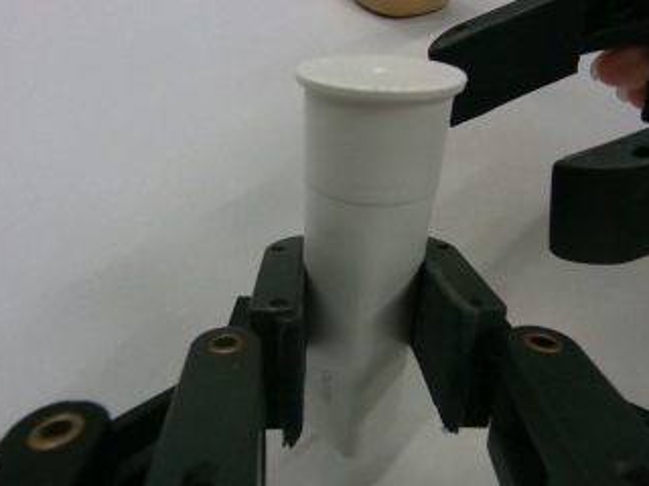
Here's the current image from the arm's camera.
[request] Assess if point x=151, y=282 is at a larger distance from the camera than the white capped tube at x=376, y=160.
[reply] Yes.
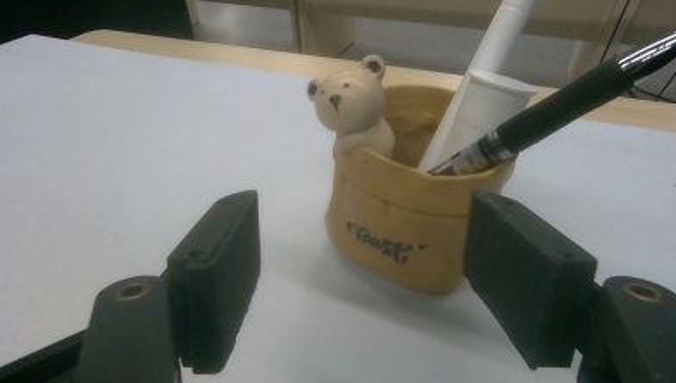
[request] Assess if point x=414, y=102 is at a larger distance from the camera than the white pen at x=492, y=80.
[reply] Yes.
